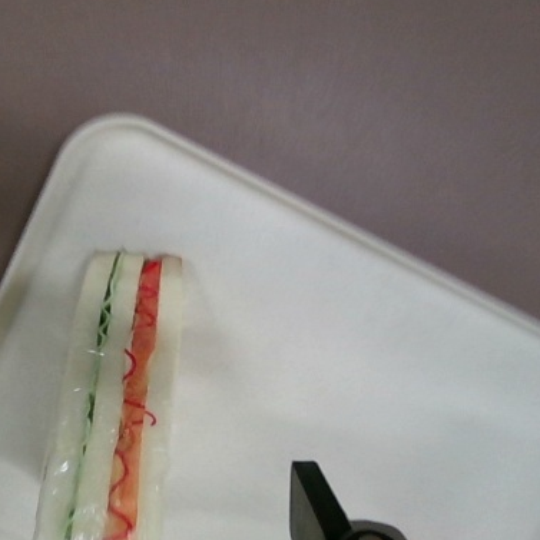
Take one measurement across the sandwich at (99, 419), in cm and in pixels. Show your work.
Actual size ≈ 5.3 cm
Opposite edges: (57, 415), (171, 428)
Size in the image = √((171 − 57)² + (428 − 415)²) = 115 px
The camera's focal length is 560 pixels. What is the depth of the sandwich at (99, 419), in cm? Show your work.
Distance = focal length × actual size ÷ size in the image = 560 × 5.3 ÷ 115 = 25.8 cm
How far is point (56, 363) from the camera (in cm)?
29.2
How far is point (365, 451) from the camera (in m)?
0.314
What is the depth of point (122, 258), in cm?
28.1
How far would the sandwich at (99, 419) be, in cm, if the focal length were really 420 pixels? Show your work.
Distance = focal length × actual size ÷ size in the image = 420 × 5.3 ÷ 115 = 19.4 cm
